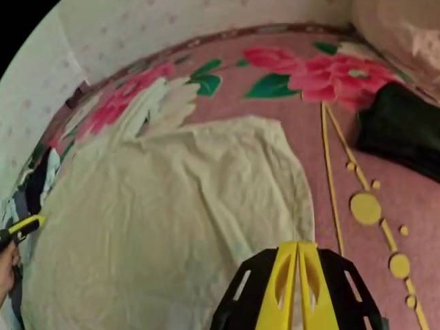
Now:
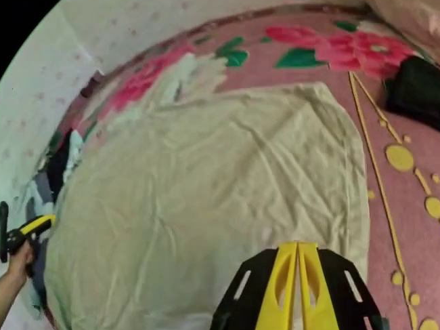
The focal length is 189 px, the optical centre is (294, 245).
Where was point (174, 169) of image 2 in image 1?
[130, 218]
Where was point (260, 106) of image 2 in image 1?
[219, 147]
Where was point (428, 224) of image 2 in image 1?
[391, 287]
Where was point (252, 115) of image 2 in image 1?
[209, 158]
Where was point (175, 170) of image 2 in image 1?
[131, 220]
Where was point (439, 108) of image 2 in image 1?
[414, 147]
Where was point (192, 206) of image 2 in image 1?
[145, 265]
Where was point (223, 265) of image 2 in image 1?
out of view
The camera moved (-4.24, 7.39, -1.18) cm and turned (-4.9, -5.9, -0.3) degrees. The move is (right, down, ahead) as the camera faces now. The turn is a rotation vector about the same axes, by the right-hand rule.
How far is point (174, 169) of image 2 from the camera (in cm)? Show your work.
In image 1: (130, 218)
Lens distortion: too large to triangulate
Depth ≈ 31.4 cm
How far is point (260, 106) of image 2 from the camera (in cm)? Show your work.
In image 1: (219, 147)
Lens distortion: too large to triangulate
Depth ≈ 34.0 cm
